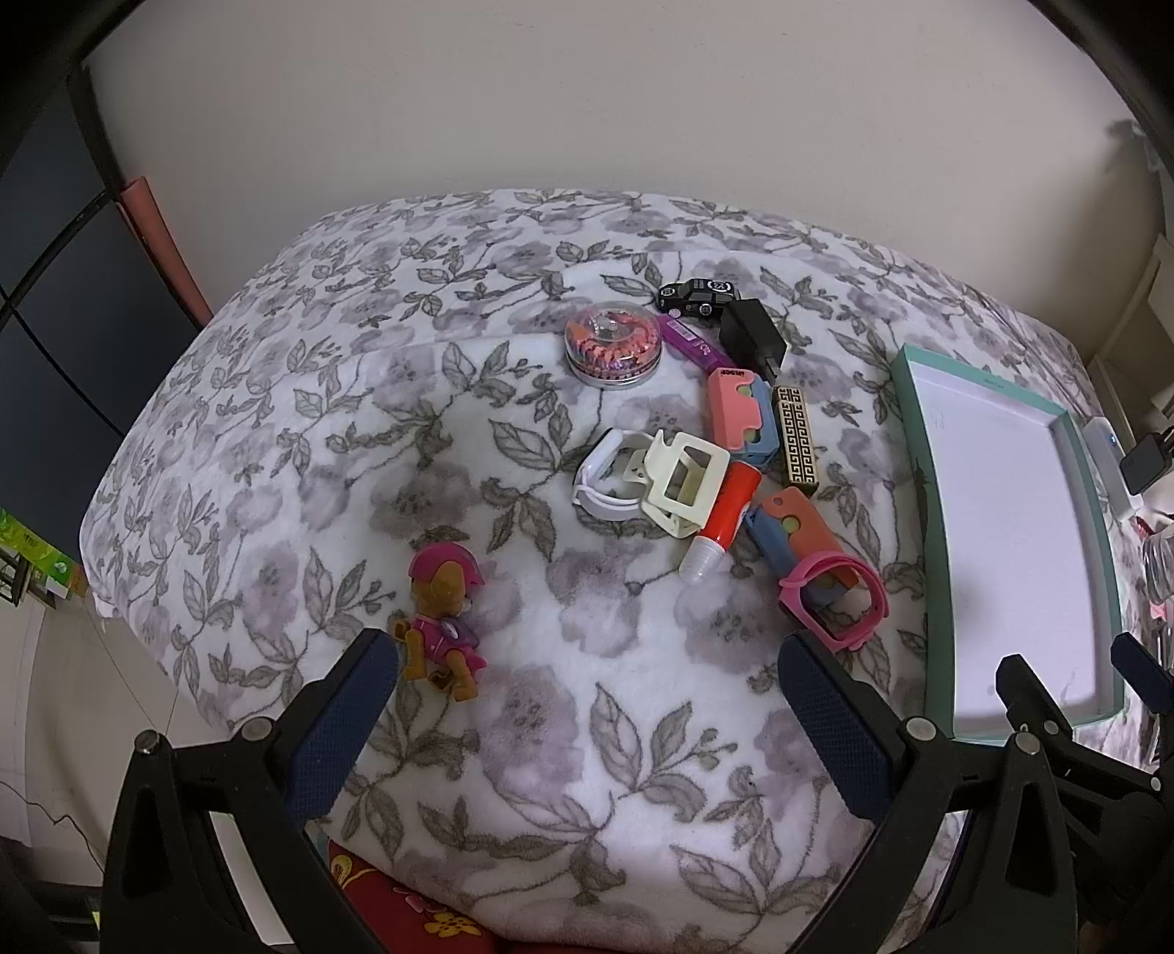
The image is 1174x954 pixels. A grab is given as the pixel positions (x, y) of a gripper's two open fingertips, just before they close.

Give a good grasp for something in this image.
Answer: [[402, 624], [494, 628]]

